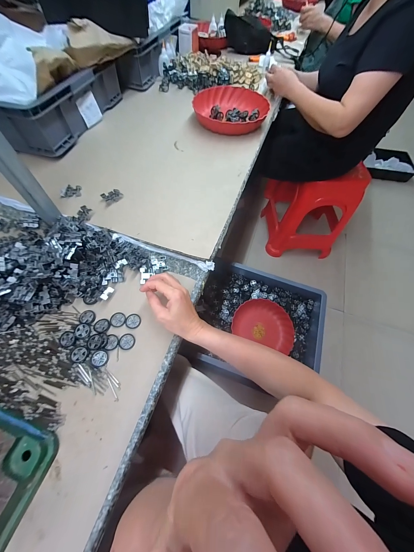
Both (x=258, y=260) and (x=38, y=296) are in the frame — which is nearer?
(x=38, y=296)

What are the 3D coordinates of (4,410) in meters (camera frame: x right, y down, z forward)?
(-0.302, 0.200, 0.311)

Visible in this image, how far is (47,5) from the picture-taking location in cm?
54.8

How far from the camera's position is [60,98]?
53.6 centimetres

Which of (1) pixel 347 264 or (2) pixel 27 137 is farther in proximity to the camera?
(1) pixel 347 264

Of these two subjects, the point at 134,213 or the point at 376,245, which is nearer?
the point at 134,213

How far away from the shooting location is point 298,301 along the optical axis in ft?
2.873

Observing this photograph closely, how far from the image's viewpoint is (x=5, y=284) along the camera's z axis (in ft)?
1.302

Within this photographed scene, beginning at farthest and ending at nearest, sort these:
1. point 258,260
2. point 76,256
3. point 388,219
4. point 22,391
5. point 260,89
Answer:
point 388,219
point 258,260
point 260,89
point 76,256
point 22,391

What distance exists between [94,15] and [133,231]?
67.5 centimetres

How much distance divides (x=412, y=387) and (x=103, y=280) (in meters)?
1.724

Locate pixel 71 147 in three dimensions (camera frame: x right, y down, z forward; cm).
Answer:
(-39.1, -37.0, 60.2)

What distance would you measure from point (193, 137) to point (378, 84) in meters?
0.532

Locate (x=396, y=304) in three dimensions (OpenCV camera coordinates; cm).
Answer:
(119.7, 17.8, 131.8)

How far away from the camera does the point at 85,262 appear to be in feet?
1.368

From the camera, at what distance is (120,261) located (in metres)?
0.435

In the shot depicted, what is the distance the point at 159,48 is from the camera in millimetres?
787

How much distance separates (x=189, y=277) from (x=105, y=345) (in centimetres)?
19.8

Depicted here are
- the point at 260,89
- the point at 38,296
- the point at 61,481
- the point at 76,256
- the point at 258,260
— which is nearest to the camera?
the point at 61,481

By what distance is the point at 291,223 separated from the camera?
1.130m

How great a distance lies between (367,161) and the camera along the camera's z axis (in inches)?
61.06

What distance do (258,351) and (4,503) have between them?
0.361m

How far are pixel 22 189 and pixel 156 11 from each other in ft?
3.041
